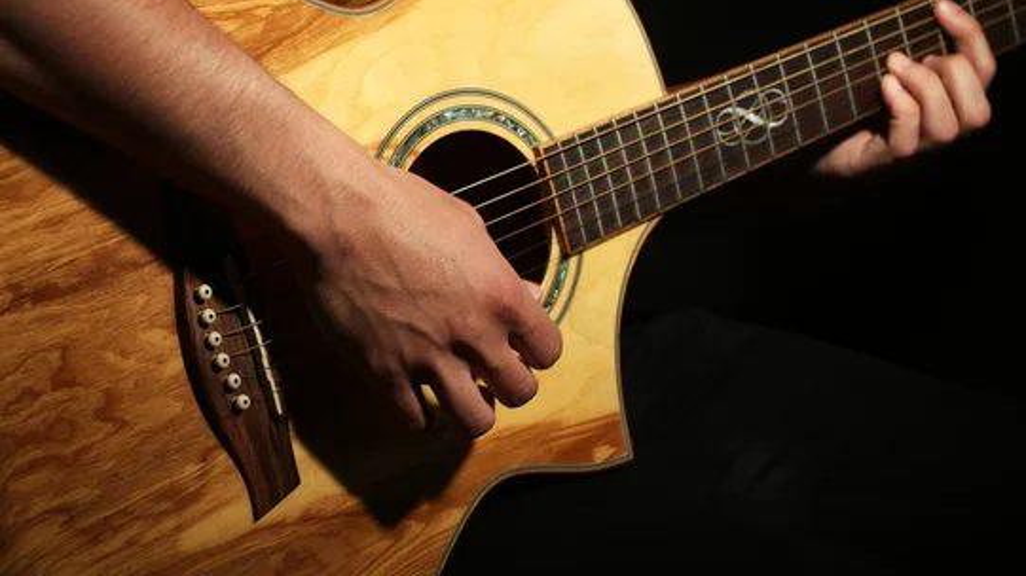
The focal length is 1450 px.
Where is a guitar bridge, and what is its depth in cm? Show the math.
Pixel: (232, 357)
Edge pixels: (183, 194), (270, 508)
Size in pixels = sqrt((270 - 183)**2 + (508 - 194)**2) = 326 px
Actual size ~ 16.3 cm
Distance = focal length * actual size / size in pixels = 1450 * 16.3 / 326 = 72.5 cm
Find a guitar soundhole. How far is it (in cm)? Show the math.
Pixel: (494, 194)
Edge pixels: (446, 137), (547, 260)
Size in pixels = sqrt((547 - 446)**2 + (260 - 137)**2) = 159 px
Actual size ~ 9.3 cm
Distance = focal length * actual size / size in pixels = 1450 * 9.3 / 159 = 84.8 cm
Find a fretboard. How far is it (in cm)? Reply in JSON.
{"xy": [808, 88], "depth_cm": 89.1}
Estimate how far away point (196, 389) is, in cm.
71.7
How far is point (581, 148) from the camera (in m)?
0.815
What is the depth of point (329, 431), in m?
0.754
